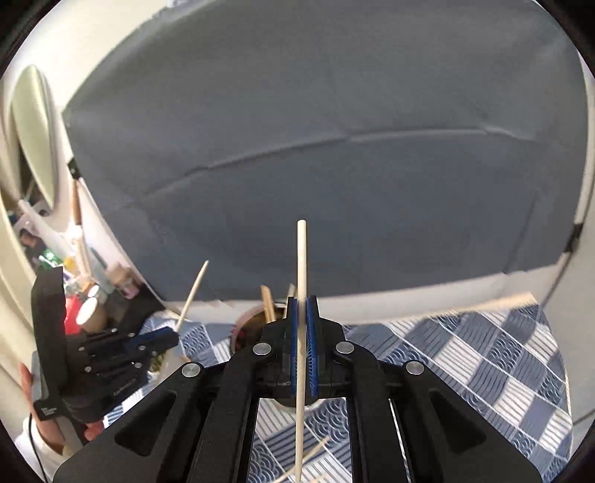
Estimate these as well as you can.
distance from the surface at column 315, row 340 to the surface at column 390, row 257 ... 33.3 centimeters
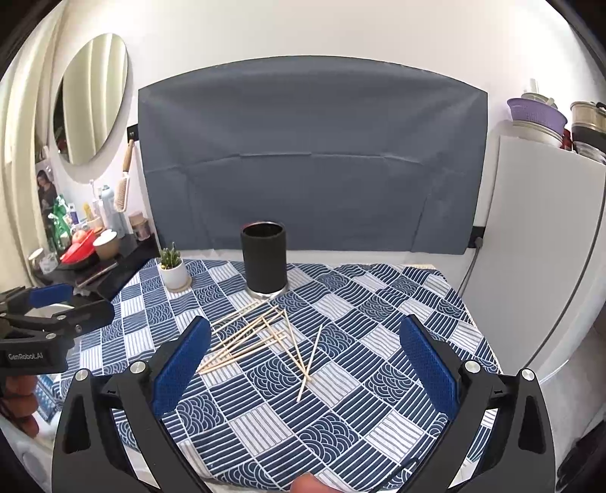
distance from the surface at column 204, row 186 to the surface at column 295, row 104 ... 37.3 centimeters
